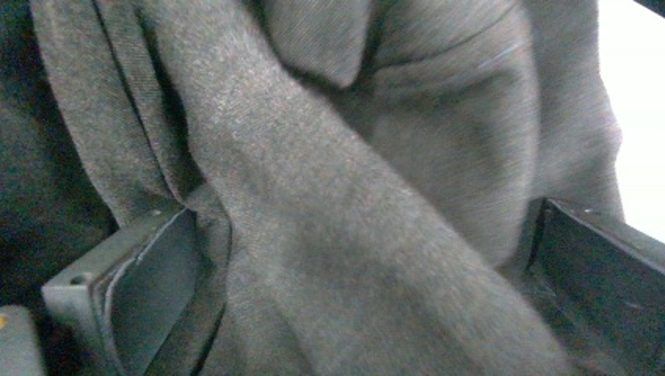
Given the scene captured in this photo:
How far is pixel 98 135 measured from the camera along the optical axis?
3.03 inches

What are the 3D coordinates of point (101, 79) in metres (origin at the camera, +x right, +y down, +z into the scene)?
(-0.051, -0.024, 0.075)

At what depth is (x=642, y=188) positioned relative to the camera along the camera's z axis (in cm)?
16.7

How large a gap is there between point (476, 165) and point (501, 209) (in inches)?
0.53

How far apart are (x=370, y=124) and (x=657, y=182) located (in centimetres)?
17.4

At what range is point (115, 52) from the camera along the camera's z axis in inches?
2.87

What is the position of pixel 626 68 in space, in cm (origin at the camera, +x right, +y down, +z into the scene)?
(17.3, -7.1, 19.9)

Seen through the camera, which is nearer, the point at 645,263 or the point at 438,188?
the point at 645,263

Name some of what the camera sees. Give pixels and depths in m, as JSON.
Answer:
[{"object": "grey garment", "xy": [330, 180], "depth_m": 0.069}]

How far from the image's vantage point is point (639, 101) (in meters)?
0.191

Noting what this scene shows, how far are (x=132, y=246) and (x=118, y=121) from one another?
0.032 m

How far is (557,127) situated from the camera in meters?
0.093

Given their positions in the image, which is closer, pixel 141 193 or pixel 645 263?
pixel 645 263

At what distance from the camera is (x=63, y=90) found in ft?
0.245

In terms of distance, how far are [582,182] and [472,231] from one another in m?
0.038

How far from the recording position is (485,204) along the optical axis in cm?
8.9

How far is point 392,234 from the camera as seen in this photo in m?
0.065
